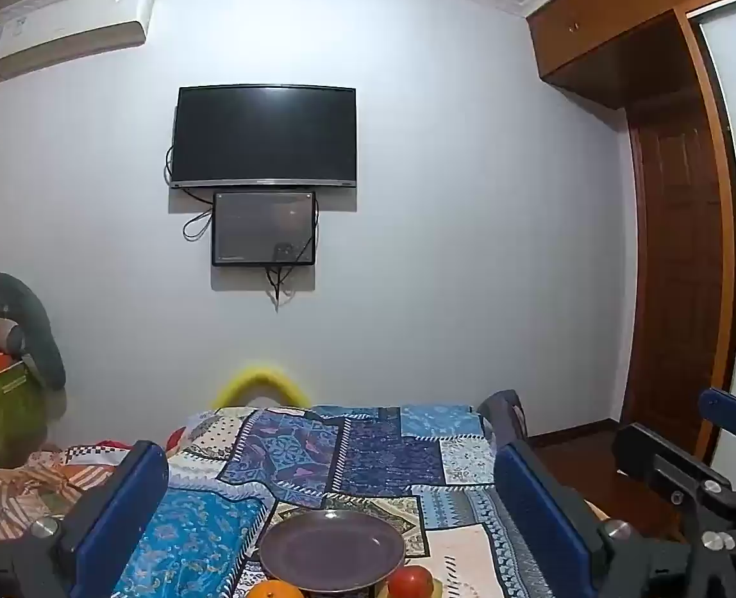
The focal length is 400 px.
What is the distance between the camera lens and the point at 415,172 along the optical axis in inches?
65.18

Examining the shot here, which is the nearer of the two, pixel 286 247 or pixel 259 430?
pixel 259 430

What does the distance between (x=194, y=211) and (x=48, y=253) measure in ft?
2.271

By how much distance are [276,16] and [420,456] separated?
6.028 feet

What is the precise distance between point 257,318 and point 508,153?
4.641 ft

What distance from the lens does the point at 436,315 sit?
68.02 inches

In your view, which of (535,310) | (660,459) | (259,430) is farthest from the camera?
(535,310)

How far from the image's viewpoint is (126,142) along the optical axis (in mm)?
1329

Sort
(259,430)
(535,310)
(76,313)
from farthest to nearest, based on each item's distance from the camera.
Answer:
(535,310), (76,313), (259,430)

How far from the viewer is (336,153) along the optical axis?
4.919 feet

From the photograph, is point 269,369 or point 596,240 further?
point 596,240

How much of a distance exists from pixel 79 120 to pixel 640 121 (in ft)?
9.769

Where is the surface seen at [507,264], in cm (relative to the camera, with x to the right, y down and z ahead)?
(66.9, -17.3, 180.8)

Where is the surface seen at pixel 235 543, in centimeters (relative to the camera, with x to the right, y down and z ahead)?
(-17.2, 32.5, 43.0)

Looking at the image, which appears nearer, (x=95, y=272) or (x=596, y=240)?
(x=95, y=272)

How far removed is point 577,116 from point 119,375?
8.902ft

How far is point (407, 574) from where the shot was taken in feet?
1.115

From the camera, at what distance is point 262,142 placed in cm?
141.7

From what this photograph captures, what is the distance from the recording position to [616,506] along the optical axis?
4.341 ft

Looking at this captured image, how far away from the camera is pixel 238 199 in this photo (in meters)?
1.404

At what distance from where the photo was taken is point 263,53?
1.446m

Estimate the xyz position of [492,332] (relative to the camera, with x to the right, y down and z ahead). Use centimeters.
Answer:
(59.3, 15.4, 181.2)

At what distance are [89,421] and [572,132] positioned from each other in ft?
9.398
